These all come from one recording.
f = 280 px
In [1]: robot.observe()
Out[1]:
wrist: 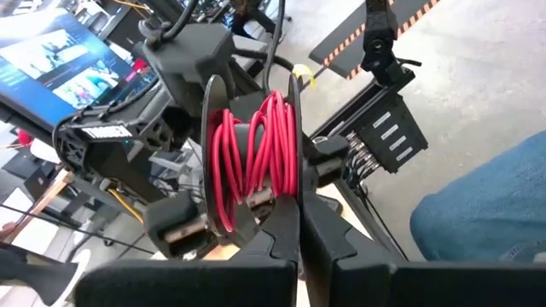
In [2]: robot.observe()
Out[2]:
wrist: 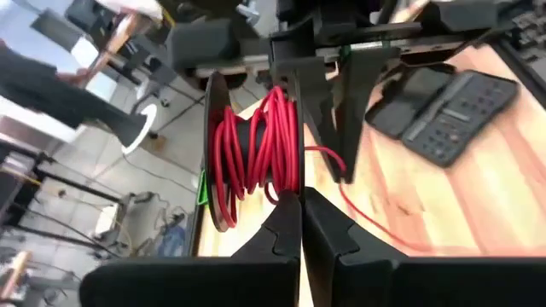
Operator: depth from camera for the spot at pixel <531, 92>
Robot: approx. 1.3 feet
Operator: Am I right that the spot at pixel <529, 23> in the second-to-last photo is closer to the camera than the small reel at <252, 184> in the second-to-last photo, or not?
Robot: no
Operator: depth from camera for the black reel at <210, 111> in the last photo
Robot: approx. 0.4 feet
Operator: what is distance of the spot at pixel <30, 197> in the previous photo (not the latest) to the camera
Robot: approx. 9.1 feet
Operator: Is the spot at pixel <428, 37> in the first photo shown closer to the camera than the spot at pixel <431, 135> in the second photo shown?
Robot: no
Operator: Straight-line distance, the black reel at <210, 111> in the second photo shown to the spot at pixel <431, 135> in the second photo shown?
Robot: approx. 1.4 feet
